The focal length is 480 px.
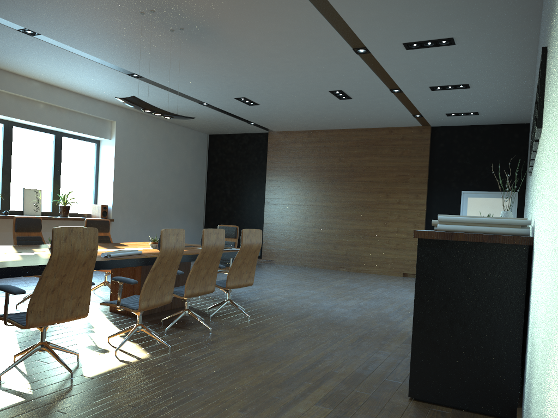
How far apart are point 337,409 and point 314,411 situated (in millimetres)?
165

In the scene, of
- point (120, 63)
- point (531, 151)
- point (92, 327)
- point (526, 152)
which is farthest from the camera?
point (526, 152)

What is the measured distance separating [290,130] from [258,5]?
768 cm

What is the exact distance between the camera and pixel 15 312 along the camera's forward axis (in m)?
5.68

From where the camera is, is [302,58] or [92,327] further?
[302,58]

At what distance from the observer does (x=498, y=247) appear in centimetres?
324

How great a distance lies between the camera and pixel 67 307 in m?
3.69

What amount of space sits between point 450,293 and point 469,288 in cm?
13

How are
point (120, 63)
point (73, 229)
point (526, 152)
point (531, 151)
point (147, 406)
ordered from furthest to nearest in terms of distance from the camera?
point (526, 152) → point (120, 63) → point (531, 151) → point (73, 229) → point (147, 406)

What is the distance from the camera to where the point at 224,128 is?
13426mm

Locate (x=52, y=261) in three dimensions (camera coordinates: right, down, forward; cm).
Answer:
(-160, 21, 340)

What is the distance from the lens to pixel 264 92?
30.9 feet

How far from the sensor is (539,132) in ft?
9.80

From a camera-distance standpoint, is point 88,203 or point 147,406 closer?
point 147,406

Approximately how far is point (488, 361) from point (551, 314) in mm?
2202

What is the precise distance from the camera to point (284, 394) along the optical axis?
11.4 feet

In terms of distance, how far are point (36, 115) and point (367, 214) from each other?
7822 millimetres

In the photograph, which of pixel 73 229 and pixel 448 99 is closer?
pixel 73 229

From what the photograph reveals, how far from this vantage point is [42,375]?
3.59 m

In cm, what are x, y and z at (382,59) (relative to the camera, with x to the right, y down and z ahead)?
(154, -255, 717)

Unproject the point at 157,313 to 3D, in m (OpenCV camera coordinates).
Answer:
(-1.52, 1.03, 6.02)

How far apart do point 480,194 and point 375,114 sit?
123 inches

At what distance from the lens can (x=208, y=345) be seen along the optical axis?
4.66 m
